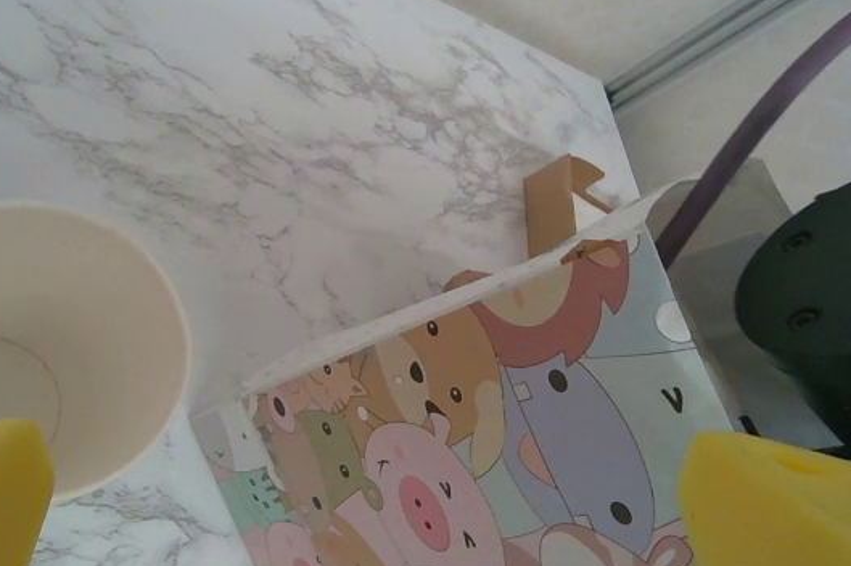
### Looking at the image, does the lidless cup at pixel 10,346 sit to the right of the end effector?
no

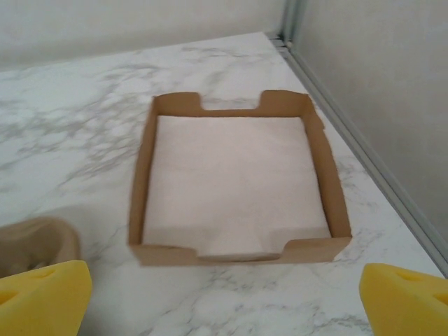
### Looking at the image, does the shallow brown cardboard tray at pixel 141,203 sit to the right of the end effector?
no

